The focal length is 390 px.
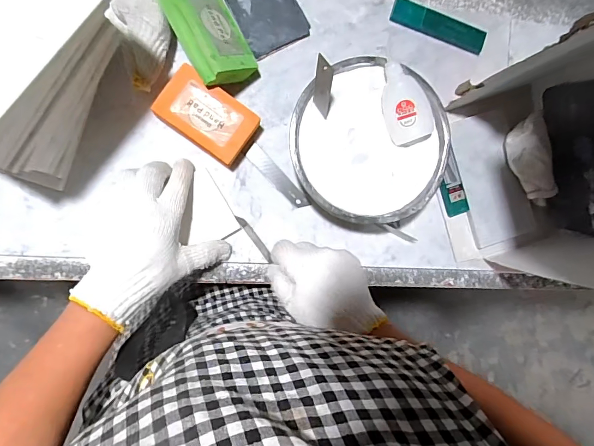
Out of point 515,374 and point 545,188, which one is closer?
point 545,188

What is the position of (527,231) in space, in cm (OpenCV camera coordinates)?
(27.3, 1.0, 46.3)

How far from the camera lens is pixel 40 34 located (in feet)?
0.879

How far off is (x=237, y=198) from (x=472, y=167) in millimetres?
276

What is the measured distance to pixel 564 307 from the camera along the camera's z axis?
54.79 inches

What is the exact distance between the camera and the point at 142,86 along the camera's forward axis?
39.5 centimetres

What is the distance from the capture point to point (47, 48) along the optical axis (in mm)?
269

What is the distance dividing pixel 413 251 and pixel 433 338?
1008mm

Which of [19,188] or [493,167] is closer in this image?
[19,188]

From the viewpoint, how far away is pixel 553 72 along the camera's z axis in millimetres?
414

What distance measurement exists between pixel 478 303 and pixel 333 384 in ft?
4.197

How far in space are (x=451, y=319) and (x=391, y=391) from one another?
1.247 meters

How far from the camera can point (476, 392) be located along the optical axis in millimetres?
348

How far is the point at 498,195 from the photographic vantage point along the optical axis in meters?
0.462

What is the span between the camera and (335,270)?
1.166 feet

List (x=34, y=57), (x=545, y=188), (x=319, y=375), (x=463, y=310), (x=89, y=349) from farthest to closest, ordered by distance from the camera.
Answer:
(x=463, y=310) > (x=545, y=188) > (x=89, y=349) > (x=34, y=57) > (x=319, y=375)

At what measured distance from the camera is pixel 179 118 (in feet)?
1.276

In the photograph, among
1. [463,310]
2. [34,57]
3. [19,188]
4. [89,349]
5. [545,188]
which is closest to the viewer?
[34,57]

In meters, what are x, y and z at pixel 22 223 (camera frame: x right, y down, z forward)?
(-0.280, 0.001, 0.396)

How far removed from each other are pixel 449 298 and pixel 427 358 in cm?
116.6

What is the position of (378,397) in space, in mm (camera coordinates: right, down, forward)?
(42, 91, 203)

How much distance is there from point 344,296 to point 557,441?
195mm

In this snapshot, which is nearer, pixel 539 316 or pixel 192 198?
pixel 192 198
